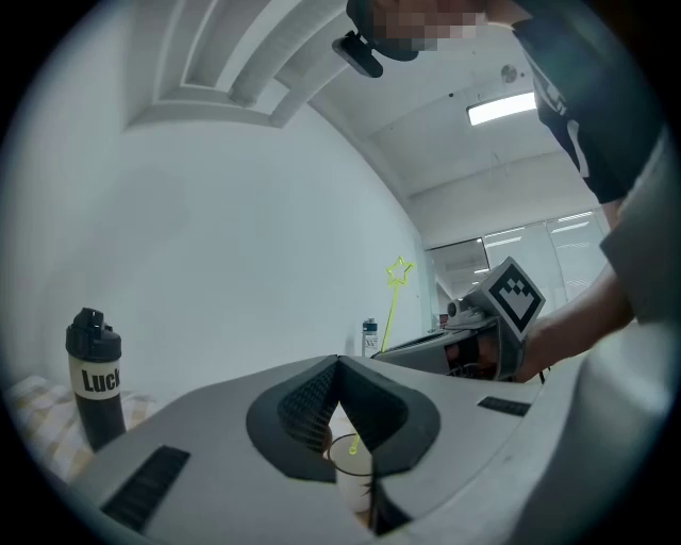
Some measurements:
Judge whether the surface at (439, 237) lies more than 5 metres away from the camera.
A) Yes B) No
B)
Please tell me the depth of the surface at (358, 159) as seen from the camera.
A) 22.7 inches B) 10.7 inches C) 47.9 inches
C)
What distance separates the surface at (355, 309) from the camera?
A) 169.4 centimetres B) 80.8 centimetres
B)
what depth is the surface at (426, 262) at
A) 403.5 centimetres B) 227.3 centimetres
B)
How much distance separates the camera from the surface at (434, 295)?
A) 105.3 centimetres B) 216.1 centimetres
B)
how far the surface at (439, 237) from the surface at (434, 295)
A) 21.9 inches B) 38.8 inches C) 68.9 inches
B)
